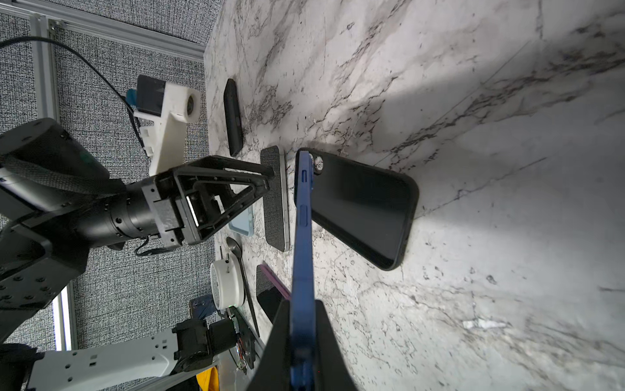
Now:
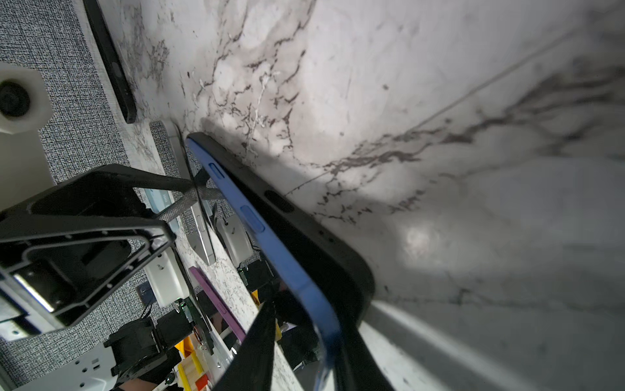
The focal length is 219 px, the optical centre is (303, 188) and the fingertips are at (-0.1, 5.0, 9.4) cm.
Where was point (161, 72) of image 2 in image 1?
[281, 118]
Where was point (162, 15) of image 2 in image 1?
[294, 89]
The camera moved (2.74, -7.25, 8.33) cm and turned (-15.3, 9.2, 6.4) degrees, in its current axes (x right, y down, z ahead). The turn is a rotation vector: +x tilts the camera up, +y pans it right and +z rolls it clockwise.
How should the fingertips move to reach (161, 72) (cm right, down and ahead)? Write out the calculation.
In image 1: (281, 118)
Lens distortion: small
Corrected for the turn = (281, 118) rotated by (15.3, -9.2, -6.4) degrees = (226, 47)
Parallax in x = 226 - 161 = 65 px
Pixels from centre = 226 - 303 = -77 px
Depth = (focal length · move right - pixels from centre · move ahead) / parallax = (219 · 2.74 - (-77) · 8.33) / 65 = (600.06 - (-641.41)) / 65 = 1241.47 / 65 = 19.1 cm
Right of the camera ≈ -12.4 cm
Down from the camera ≈ -9.5 cm
From the fingertips = (right, down, depth) - fingertips = (-12.4, -9.5, 19.1) - (-0.1, 5.0, 9.4) = (-12.3, -14.5, 9.7) cm
Between the fingers? no
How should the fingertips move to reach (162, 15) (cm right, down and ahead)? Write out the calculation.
In image 1: (294, 89)
Lens distortion: small
Corrected for the turn = (294, 89) rotated by (15.3, -9.2, -6.4) degrees = (236, 7)
Parallax in x = 236 - 162 = 74 px
Pixels from centre = 236 - 303 = -67 px
Depth = (focal length · move right - pixels from centre · move ahead) / parallax = (219 · 2.74 - (-67) · 8.33) / 74 = (600.06 - (-558.11)) / 74 = 1158.17 / 74 = 15.7 cm
Right of the camera ≈ -10.2 cm
Down from the camera ≈ -11.6 cm
From the fingertips = (right, down, depth) - fingertips = (-10.2, -11.6, 15.7) - (-0.1, 5.0, 9.4) = (-10.1, -16.6, 6.3) cm
Between the fingers? no
